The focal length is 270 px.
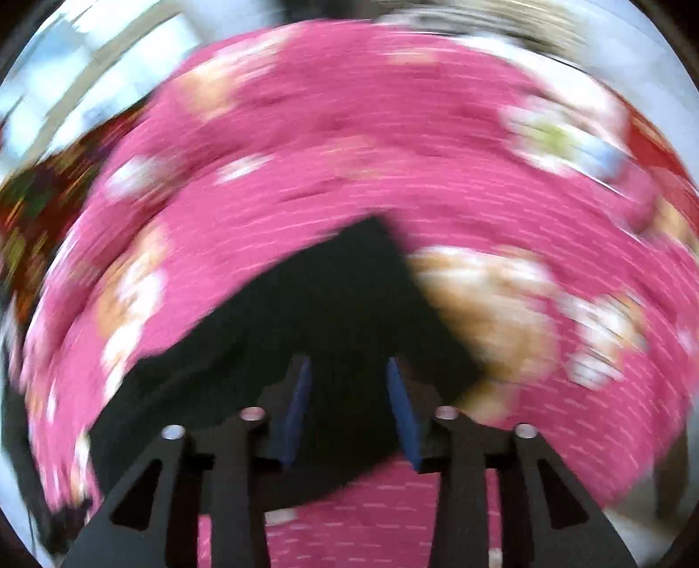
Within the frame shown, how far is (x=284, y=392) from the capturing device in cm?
8.6

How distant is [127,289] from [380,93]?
0.468 m

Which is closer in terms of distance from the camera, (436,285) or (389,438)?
(389,438)

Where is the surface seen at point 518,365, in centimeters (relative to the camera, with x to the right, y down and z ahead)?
(12.7, 6.0, 16.9)

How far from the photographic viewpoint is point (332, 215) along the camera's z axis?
278 millimetres

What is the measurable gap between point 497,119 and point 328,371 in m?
0.294

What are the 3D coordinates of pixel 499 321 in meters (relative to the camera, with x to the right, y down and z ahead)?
(0.117, 0.029, 0.188)

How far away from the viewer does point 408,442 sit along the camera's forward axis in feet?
0.245

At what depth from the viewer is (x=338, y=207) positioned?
27.8cm

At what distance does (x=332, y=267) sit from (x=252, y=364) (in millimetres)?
113

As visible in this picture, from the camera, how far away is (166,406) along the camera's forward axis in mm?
227

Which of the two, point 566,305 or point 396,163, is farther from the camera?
point 396,163

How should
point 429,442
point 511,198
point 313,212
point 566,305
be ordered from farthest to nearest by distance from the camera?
1. point 313,212
2. point 511,198
3. point 566,305
4. point 429,442

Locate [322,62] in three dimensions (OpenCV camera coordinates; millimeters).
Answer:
(-32, -271, 248)

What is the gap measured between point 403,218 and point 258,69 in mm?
300

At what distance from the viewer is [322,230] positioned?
27.5 centimetres

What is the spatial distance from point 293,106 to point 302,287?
247mm

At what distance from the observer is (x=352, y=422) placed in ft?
0.598

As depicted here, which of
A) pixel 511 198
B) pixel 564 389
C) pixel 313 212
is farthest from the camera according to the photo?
pixel 313 212

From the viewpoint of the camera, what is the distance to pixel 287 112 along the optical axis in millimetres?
310

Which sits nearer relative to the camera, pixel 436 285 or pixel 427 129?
pixel 436 285

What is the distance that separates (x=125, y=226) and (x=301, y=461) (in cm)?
45.7

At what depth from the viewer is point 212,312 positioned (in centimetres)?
25.5
